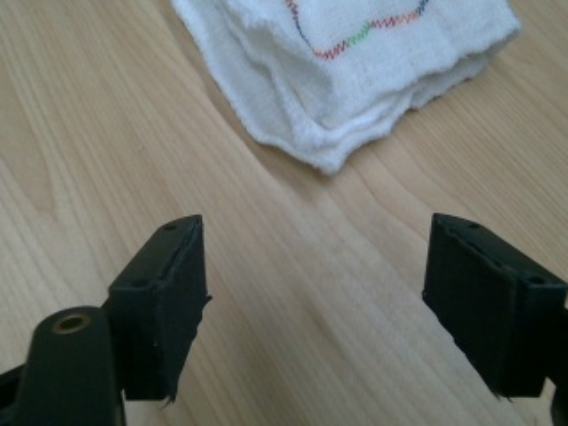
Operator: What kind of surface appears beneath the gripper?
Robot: A light wood-grain surface.
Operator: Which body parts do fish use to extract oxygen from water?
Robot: Fish use their gills to extract oxygen from water.
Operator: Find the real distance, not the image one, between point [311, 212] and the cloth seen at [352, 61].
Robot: 2.6 in
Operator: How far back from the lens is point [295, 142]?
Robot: 5.9 in
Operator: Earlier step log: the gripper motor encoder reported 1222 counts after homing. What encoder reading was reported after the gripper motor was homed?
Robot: The gripper motor encoder reported 1222 counts after homing.
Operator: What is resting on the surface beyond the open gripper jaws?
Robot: A folded white cloth.
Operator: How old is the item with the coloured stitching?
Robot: The photo cannot show its age.
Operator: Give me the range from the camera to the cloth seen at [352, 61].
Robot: 6.3 in
